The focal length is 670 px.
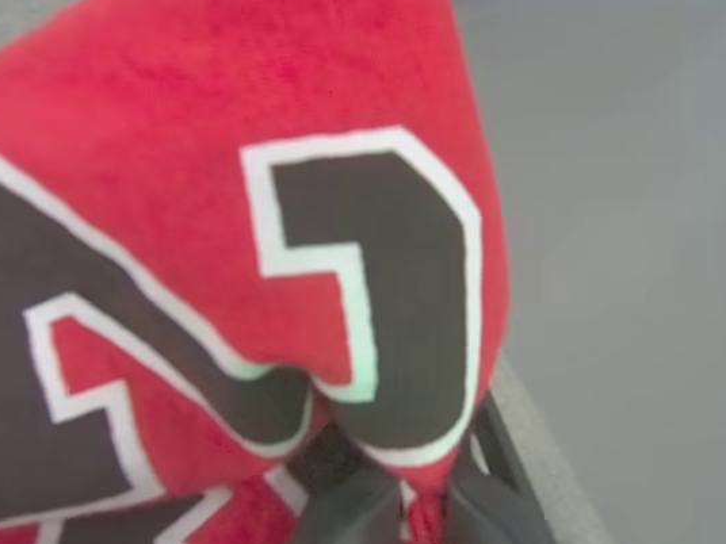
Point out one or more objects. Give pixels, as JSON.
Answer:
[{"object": "garment", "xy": [22, 325]}]

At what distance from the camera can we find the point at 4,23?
0.837 feet

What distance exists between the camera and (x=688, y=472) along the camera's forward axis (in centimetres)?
48.1

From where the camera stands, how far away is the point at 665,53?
675mm

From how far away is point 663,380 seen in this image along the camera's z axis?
513 millimetres

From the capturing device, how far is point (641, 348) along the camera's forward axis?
1.725 ft

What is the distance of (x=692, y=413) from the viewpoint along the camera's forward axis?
0.501m

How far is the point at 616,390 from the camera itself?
51.0 cm

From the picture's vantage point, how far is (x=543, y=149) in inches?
24.31

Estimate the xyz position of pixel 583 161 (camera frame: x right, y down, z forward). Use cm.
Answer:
(20.4, -10.2, 61.0)
